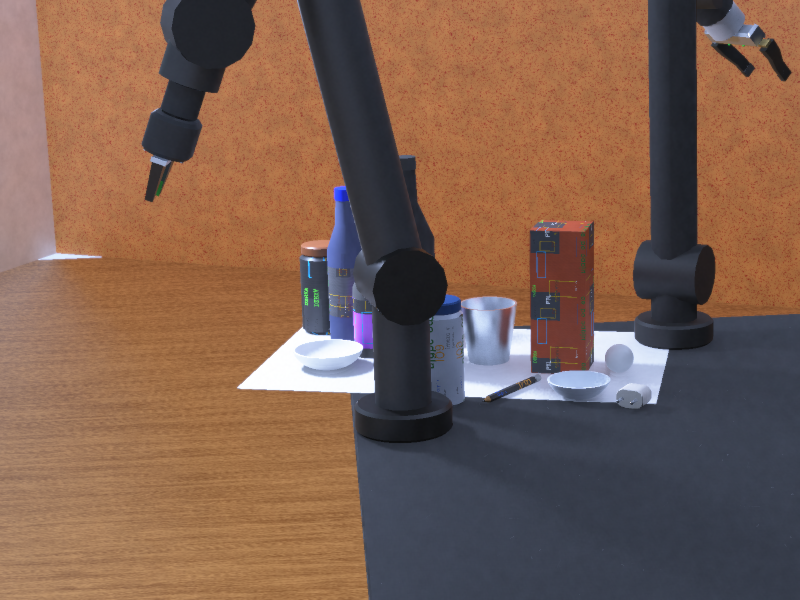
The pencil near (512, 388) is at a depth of 7.2 feet.
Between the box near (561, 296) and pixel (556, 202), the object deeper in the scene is pixel (556, 202).
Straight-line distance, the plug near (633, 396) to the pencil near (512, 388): 0.6 feet.
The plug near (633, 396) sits 6.9 feet from the camera.
